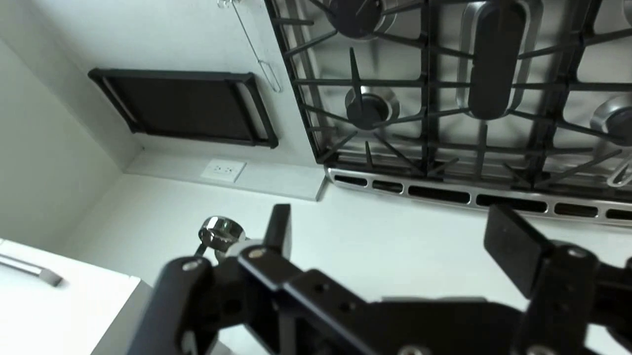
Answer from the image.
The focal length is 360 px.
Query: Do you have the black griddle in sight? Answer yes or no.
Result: Yes.
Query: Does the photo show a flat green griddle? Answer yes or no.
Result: No.
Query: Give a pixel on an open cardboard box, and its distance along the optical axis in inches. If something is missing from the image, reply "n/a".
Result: n/a
